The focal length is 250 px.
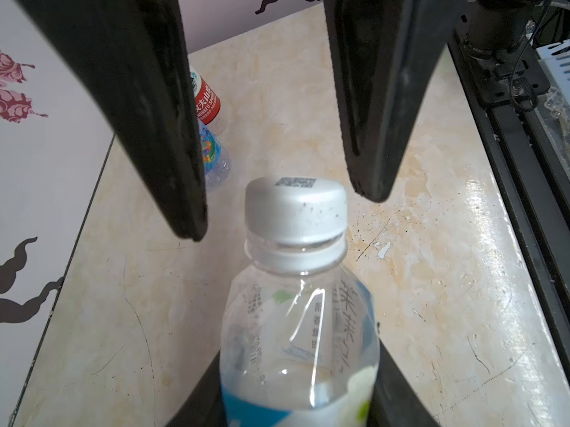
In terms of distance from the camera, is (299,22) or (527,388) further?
(299,22)

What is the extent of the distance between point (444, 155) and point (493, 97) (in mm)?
94

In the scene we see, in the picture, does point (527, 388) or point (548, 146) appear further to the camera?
point (548, 146)

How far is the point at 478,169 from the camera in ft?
0.939

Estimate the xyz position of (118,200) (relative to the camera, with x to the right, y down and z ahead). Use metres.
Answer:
(-0.329, -0.025, 0.517)

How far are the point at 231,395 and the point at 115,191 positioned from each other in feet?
1.877

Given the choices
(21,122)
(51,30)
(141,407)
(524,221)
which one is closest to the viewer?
(51,30)

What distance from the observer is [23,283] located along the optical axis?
0.480 m

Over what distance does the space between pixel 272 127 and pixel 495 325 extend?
1.263 ft

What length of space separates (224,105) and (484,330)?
0.515 metres

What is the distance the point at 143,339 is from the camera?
0.380 m

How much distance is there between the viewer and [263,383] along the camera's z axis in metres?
0.070

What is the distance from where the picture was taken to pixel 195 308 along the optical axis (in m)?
0.366

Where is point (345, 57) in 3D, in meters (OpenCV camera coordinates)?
(0.019, -0.046, 0.076)

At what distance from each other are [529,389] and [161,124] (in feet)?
1.082

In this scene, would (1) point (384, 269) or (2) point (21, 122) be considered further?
(2) point (21, 122)

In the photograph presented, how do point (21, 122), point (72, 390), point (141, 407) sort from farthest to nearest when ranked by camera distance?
point (21, 122), point (72, 390), point (141, 407)

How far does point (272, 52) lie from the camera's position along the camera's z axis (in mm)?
507

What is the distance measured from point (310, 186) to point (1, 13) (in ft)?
2.493

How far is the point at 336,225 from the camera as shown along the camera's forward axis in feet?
0.254

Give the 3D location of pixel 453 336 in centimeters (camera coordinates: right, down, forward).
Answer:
(16.8, 11.3, 24.5)

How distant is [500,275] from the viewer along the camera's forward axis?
0.246 meters

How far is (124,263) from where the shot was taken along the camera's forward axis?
449 mm
